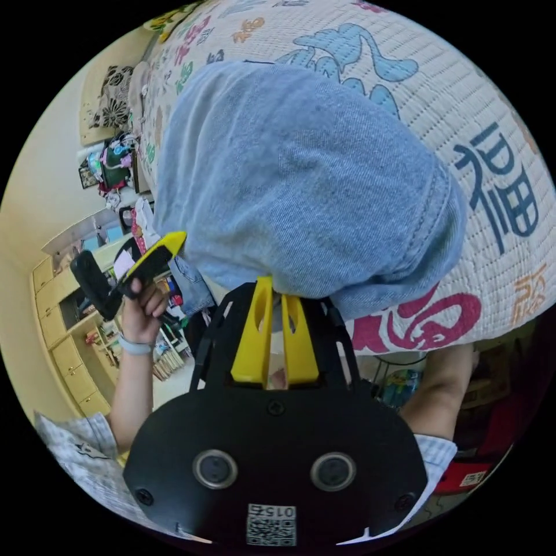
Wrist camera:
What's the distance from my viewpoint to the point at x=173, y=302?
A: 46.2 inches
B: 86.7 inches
B
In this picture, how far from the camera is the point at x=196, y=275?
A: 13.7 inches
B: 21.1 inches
B
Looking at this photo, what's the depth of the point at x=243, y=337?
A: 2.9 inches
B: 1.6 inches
A
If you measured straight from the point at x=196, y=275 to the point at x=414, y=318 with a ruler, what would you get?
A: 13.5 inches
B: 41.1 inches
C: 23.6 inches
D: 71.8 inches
C
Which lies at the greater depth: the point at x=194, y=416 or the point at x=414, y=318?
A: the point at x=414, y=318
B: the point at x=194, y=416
A
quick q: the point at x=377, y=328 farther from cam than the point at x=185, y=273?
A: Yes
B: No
B
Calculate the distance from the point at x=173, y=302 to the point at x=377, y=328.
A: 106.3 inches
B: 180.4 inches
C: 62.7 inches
A
